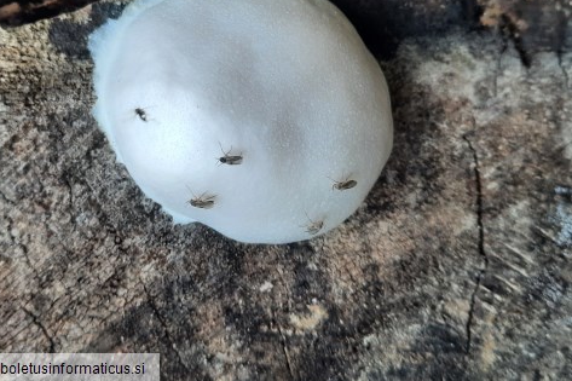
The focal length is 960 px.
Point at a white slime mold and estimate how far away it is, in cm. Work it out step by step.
Pixel: (244, 109)
Edge pixels: (92, 41), (382, 167)
Apparent size = √((382 − 92)² + (167 − 41)²) = 316 px
True size ≈ 4.4 cm
Depth = focal length × true size ÷ apparent size = 960 × 4.4 ÷ 316 = 13.4 cm
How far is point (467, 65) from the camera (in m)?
0.144
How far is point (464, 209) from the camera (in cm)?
13.5
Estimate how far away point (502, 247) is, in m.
0.132
